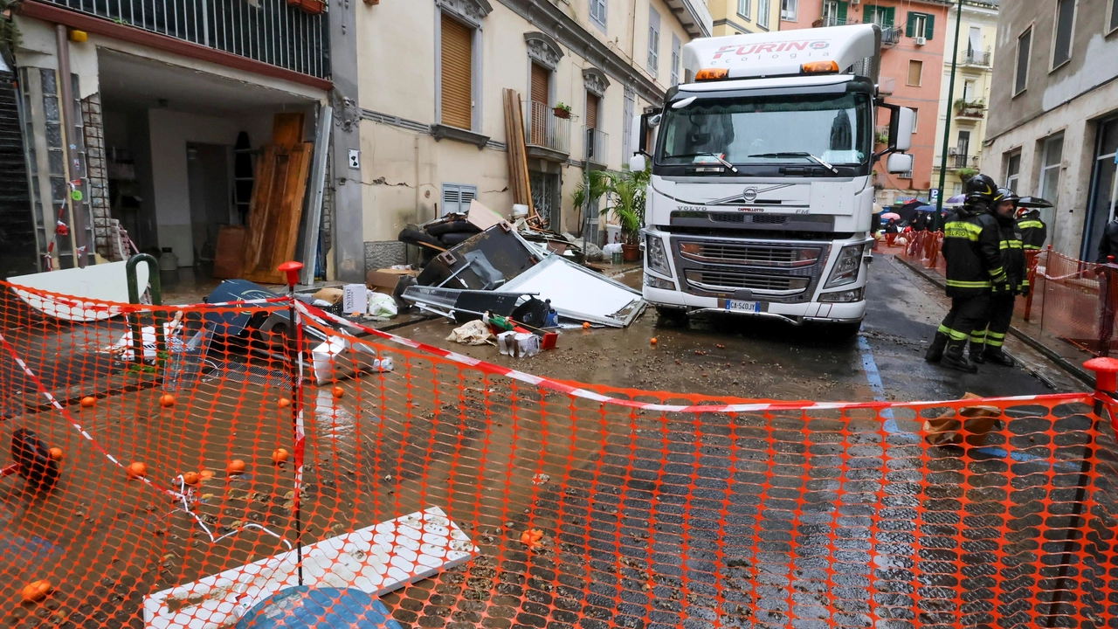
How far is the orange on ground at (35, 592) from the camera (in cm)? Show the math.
Endpoints: (21, 595), (52, 586)
Actual span ≈ 13.2 cm
Apparent span = √((52 - 21)² + (595 - 586)²) = 32 px
Focal length ≈ 620 px
Distance = focal length × actual span / apparent span = 620 × 13.2 / 32 = 255.8 cm
